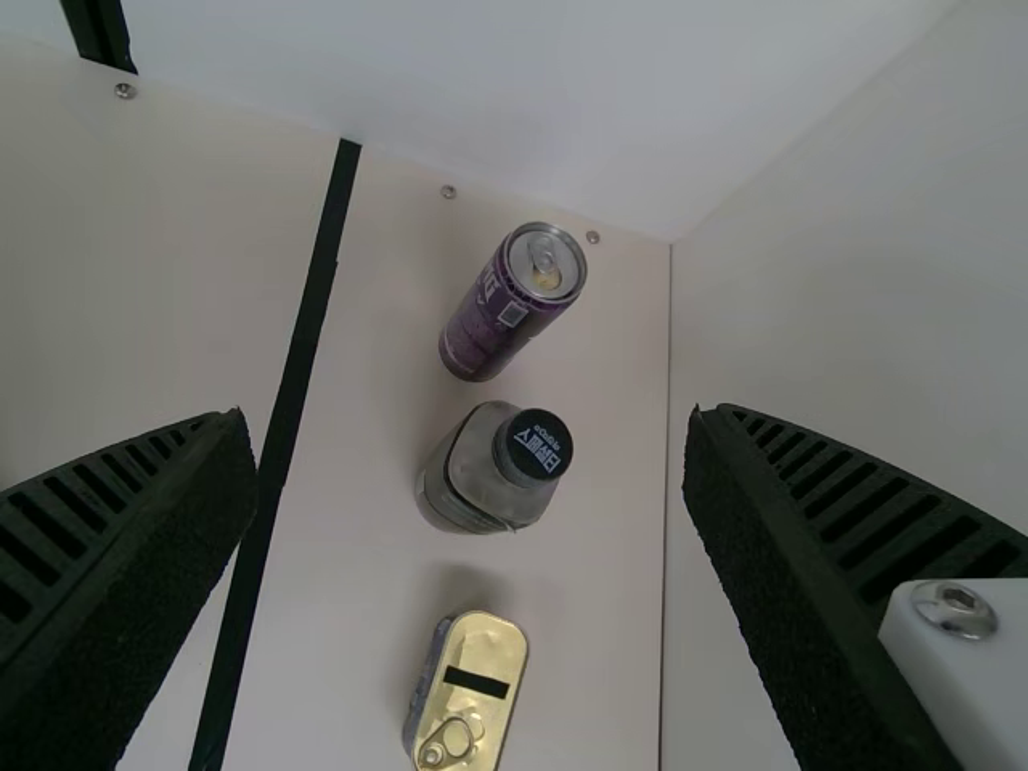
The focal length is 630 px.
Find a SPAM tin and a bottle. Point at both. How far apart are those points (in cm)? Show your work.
SPAM tin: pixel (465, 691), depth ≈ 38.9 cm
Bottle: pixel (490, 468), depth ≈ 33.8 cm
Offset across the image ≈ 14.6 cm
Depth offset = 38.9 - 33.8 = 5.1 cm
Distance = sqrt(offset across the image^2 + depth offset^2) = sqrt(14.6^2 + 5.1^2) = 15.5 cm
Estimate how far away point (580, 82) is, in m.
0.455
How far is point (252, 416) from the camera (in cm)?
43.5
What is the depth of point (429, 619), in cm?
43.6
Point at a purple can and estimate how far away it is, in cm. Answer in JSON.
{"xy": [509, 299], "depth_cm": 37.7}
